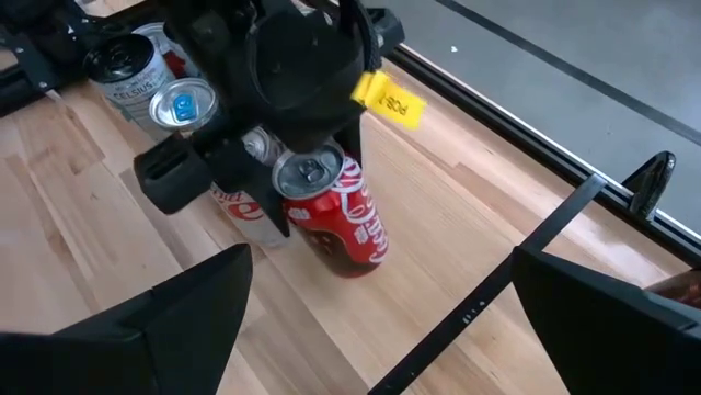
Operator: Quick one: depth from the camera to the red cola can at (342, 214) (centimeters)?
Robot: approx. 24.8 centimeters
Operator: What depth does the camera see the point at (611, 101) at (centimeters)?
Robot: approx. 160.3 centimeters
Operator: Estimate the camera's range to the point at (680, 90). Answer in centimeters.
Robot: approx. 162.3 centimeters
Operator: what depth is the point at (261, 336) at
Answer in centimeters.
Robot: approx. 35.9 centimeters
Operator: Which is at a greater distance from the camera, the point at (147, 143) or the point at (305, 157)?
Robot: the point at (147, 143)
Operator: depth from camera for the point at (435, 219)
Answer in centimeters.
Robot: approx. 36.7 centimeters
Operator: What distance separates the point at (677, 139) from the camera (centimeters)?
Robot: approx. 148.2 centimeters
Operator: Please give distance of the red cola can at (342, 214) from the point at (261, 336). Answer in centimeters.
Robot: approx. 19.1 centimeters
